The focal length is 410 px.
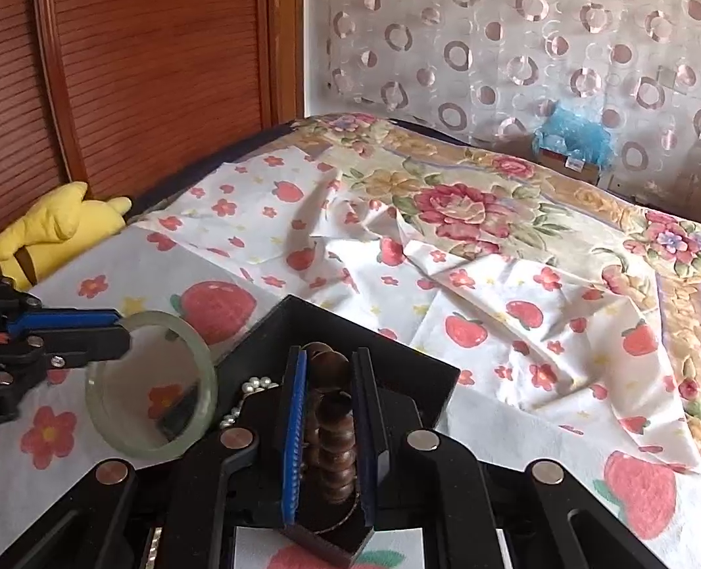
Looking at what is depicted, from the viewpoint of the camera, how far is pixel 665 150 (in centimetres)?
134.0

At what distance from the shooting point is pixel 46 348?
13.4 centimetres

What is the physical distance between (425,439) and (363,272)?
2.248 feet

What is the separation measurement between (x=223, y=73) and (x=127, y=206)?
505mm

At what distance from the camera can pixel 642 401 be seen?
48.0 cm

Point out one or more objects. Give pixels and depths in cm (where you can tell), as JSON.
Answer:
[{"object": "box wall", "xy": [265, 331], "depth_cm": 26.1}, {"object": "bangle", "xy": [200, 351]}]

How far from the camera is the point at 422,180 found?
111.7 centimetres

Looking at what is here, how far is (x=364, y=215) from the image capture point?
36.27 inches

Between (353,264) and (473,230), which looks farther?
(473,230)

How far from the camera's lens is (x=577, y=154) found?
59.89 inches

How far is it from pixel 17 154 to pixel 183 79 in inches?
19.06

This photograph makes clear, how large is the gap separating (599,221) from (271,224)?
88.5 centimetres

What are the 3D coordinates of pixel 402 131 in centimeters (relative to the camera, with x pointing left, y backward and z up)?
(-18.3, -131.0, 52.2)

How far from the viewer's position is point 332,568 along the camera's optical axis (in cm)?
18.9

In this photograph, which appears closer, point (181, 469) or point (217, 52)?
point (181, 469)

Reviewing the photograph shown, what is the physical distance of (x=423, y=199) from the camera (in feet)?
3.371

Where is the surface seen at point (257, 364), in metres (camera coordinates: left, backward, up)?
(0.062, -0.264, -0.054)

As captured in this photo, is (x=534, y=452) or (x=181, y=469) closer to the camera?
(x=181, y=469)
